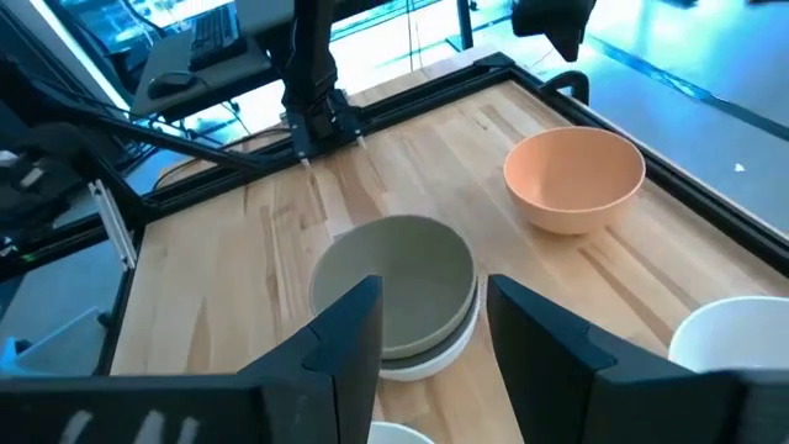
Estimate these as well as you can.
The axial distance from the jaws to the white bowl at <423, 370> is 17.4 cm.
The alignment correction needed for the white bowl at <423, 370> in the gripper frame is 0.7 cm to the right and 17.8 cm down.
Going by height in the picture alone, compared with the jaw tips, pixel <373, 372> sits lower.
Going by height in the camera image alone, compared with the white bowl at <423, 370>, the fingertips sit higher.
